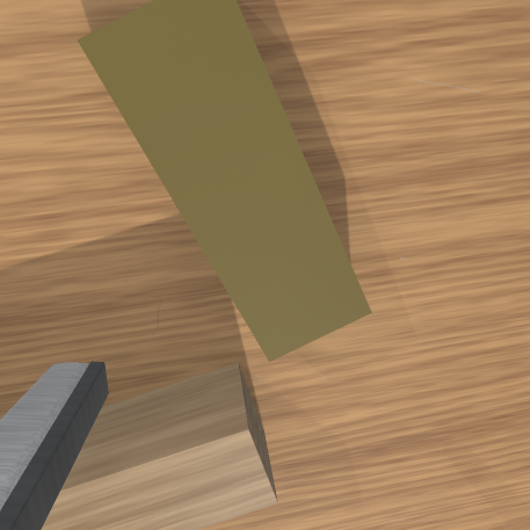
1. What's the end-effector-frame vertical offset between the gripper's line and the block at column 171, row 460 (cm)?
8.4 centimeters down
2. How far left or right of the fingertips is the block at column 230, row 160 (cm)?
2.4 centimeters to the left
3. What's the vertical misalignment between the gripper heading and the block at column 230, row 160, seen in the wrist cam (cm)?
2.0 centimeters up
